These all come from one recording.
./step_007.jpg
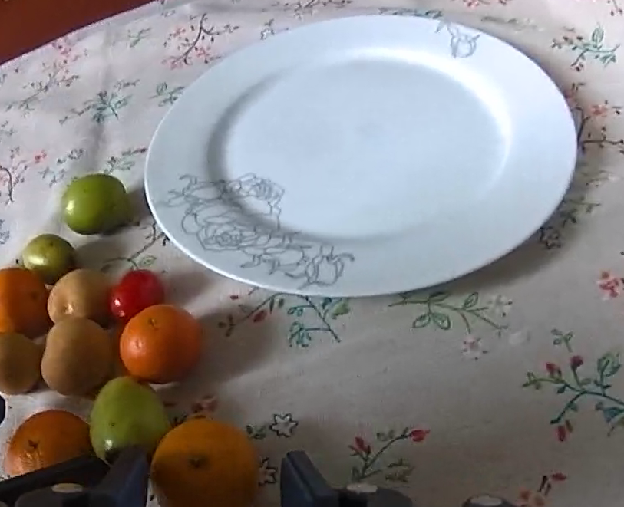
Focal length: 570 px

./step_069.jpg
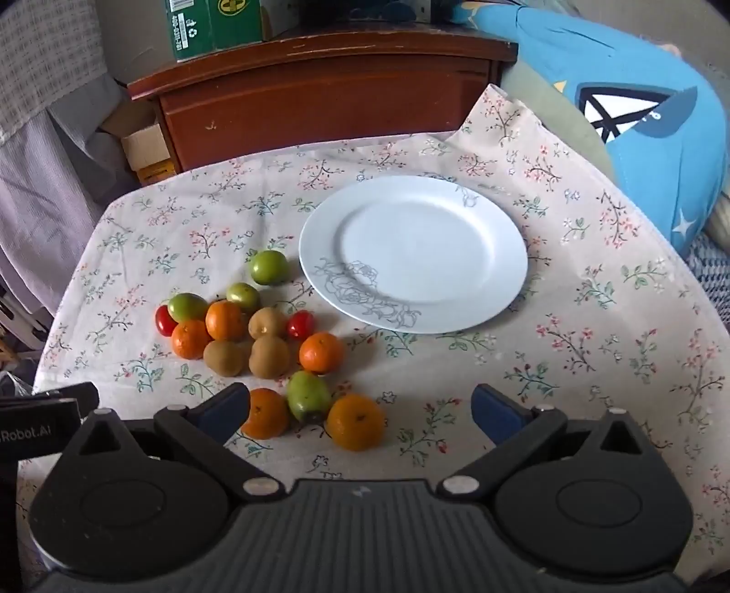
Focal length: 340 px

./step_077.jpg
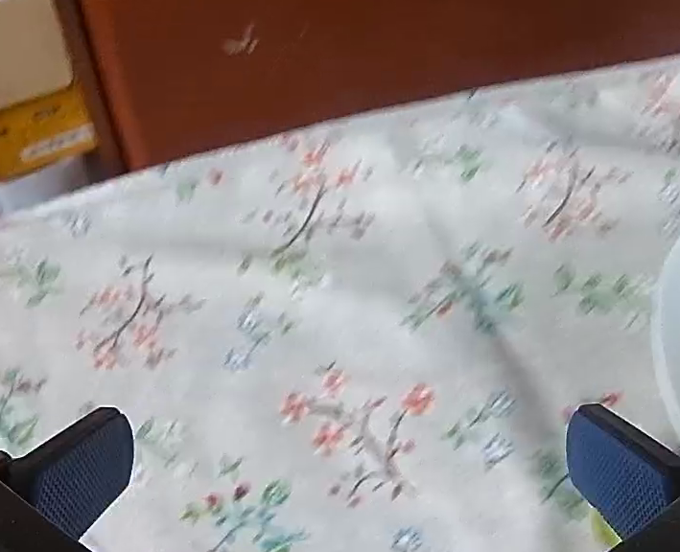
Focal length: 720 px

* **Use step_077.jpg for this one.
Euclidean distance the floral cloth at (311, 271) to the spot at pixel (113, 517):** 0.129 metres.
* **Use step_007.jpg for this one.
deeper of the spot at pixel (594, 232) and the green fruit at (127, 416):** The spot at pixel (594, 232).
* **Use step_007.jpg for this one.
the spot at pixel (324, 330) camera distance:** 0.211 metres.
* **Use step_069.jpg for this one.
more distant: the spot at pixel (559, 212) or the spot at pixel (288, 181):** The spot at pixel (288, 181).
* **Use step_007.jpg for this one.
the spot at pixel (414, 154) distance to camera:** 0.259 metres.
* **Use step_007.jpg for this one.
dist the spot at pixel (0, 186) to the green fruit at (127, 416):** 0.222 metres.
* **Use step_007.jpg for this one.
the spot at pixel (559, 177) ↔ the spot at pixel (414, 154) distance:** 0.068 metres.
